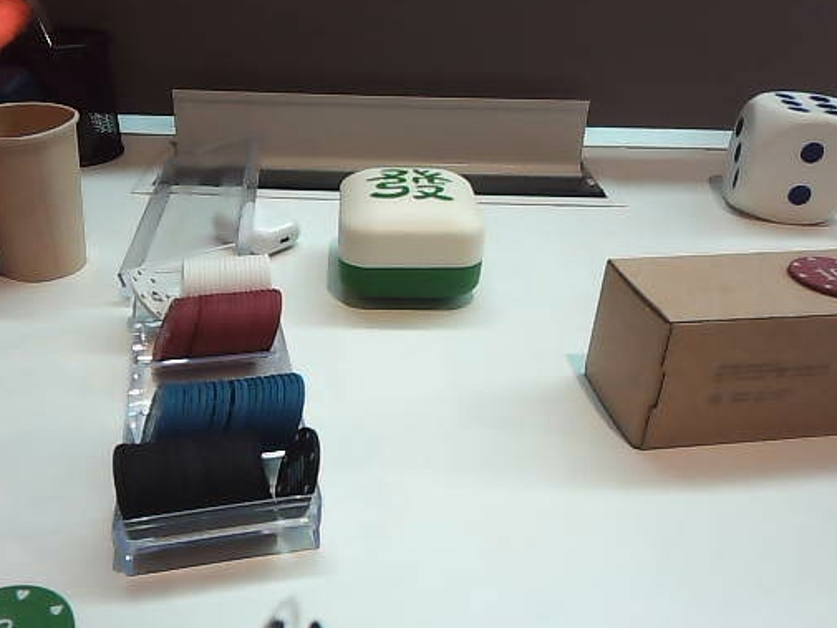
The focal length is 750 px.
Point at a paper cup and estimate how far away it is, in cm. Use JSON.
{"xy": [20, 183], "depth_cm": 43.5}
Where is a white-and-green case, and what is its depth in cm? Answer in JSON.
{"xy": [410, 234], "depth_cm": 42.4}
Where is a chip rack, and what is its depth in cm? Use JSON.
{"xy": [217, 433], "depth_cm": 29.5}
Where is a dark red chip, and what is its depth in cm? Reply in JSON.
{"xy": [832, 275], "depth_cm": 34.6}
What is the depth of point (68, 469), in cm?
33.1
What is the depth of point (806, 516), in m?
0.31
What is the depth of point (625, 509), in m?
0.31
